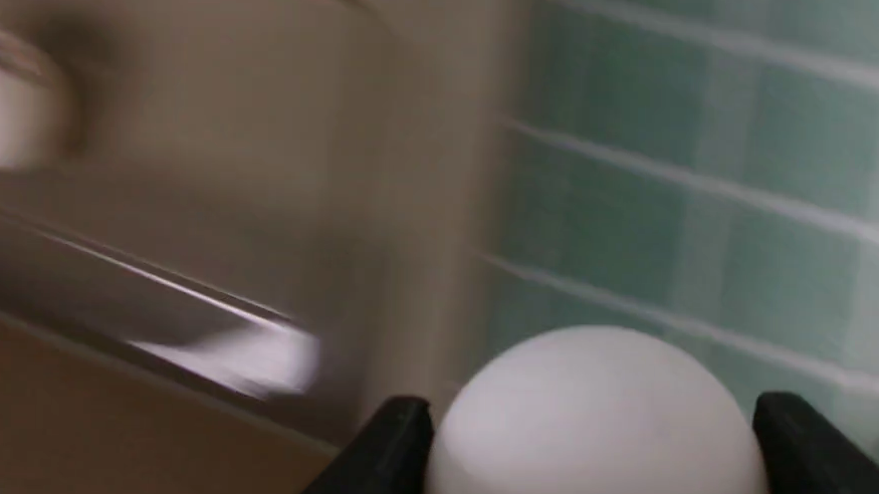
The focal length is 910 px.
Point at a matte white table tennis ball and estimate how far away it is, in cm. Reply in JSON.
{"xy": [597, 471], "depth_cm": 9.5}
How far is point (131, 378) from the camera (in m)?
0.255
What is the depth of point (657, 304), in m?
0.242
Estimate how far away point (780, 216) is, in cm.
23.7
